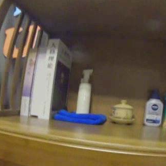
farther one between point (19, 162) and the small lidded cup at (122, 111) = The small lidded cup at (122, 111).
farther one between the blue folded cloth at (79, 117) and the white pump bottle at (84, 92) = The white pump bottle.
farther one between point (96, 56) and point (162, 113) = Point (96, 56).
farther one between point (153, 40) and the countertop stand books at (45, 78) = Point (153, 40).
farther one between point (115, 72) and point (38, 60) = Point (115, 72).
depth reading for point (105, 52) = 63.3 cm.
